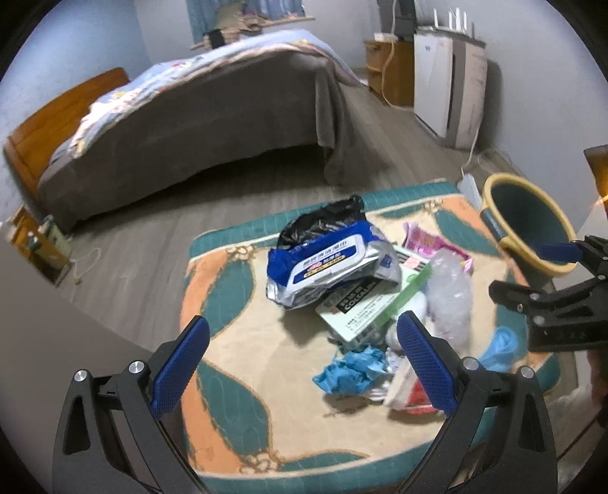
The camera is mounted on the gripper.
Is the separation between the glossy blue wet-wipe pack located at x=326, y=262 and the camera under 60 cm? (Y/N) -> Y
If you measured from the camera, how much farther would point x=116, y=260 be than point x=311, y=75? In centimetres, please. -> 20.7 cm
what depth is point x=155, y=145 at
In centimetres, please. -> 71.2 cm
